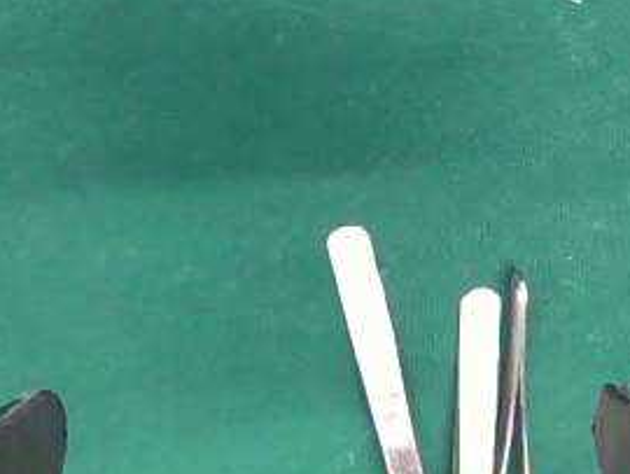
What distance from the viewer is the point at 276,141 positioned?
0.200 metres

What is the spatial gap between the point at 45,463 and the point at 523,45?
0.125 meters

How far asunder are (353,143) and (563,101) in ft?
0.156

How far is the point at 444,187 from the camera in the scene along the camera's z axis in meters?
0.208

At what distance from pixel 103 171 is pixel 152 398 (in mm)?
63

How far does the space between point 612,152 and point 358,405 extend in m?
0.091

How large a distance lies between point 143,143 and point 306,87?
0.037m

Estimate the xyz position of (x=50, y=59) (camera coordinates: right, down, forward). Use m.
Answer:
(-0.053, -0.036, 0.189)

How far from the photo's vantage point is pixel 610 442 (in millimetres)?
136

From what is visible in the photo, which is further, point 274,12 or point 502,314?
point 502,314

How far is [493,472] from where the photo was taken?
0.816ft

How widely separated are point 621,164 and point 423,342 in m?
0.065

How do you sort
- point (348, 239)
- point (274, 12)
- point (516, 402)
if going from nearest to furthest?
point (274, 12)
point (348, 239)
point (516, 402)

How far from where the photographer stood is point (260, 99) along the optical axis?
19.5cm

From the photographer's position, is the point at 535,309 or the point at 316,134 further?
the point at 535,309

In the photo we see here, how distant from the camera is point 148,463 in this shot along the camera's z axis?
24.3 cm

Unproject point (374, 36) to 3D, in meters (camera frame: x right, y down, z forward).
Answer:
(0.013, -0.042, 0.190)

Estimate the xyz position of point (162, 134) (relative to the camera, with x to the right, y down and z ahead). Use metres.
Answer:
(-0.032, -0.022, 0.198)

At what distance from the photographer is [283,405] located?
0.236 metres

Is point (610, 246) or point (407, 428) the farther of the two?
point (407, 428)

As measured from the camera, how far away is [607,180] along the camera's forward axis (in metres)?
0.209

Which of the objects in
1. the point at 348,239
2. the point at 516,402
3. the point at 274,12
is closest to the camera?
the point at 274,12

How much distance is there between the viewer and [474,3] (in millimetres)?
188
